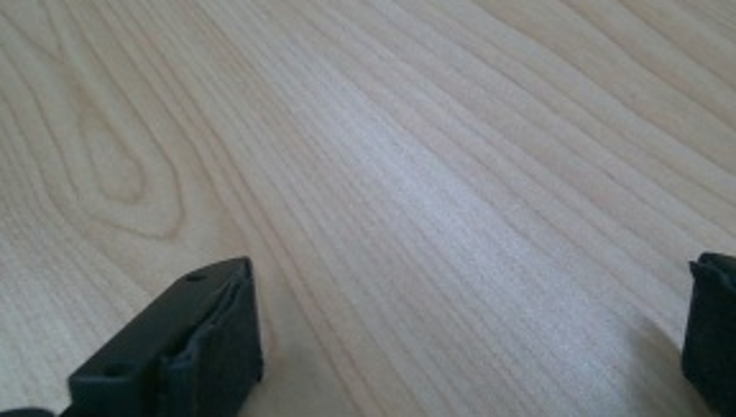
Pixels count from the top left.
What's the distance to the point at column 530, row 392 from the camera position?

3.9 in

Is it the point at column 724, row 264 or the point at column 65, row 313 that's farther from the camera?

the point at column 65, row 313

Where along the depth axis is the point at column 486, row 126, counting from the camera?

5.3 in

